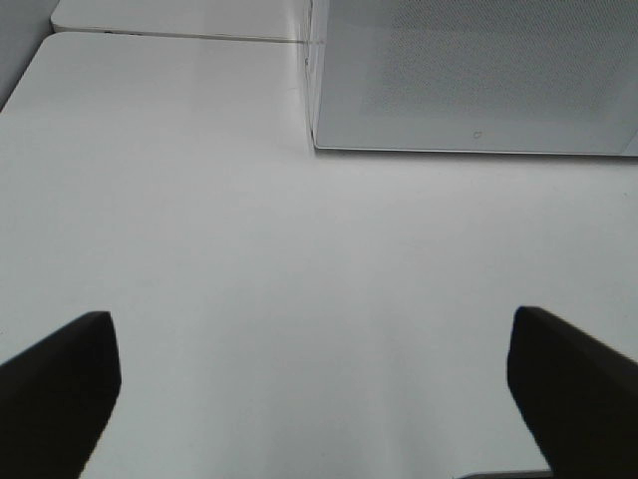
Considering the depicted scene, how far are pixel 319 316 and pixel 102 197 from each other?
0.819ft

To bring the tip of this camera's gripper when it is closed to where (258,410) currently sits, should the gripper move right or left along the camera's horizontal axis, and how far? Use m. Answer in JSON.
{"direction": "left", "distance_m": 0.043}

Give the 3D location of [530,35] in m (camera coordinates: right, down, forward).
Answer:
(0.190, -0.162, 0.441)

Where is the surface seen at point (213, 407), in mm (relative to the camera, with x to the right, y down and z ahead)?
(-75, 138, 361)

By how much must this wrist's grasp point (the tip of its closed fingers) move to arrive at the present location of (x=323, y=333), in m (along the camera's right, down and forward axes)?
(0.005, 0.064, 0.285)

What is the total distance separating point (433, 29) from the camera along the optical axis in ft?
1.419

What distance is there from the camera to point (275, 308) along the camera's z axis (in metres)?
0.419

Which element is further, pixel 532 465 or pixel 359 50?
pixel 359 50

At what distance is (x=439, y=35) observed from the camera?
1.437 feet

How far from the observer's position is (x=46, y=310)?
40.3 centimetres

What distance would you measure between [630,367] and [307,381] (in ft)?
1.025

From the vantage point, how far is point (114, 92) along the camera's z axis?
60.2 centimetres

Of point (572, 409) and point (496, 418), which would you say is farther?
point (496, 418)

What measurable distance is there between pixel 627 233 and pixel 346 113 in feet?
1.005

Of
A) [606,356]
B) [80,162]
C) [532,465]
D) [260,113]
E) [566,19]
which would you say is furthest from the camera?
[260,113]

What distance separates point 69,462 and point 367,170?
18.22 inches

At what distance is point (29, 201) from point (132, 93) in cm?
19.1

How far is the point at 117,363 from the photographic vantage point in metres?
0.120

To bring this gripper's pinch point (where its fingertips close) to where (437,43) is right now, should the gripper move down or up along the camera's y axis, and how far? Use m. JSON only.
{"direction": "up", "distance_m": 0.188}

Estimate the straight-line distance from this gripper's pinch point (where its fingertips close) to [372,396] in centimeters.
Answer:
27.7

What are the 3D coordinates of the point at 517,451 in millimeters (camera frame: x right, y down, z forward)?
(144, 167, 356)

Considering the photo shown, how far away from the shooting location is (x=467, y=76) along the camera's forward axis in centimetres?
47.0

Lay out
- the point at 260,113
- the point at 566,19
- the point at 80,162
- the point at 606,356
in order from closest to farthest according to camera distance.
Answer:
the point at 606,356
the point at 566,19
the point at 80,162
the point at 260,113

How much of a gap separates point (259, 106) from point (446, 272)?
305mm

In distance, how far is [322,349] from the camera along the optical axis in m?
0.397

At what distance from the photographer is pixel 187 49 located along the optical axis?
2.216ft

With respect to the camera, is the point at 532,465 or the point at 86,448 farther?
the point at 532,465
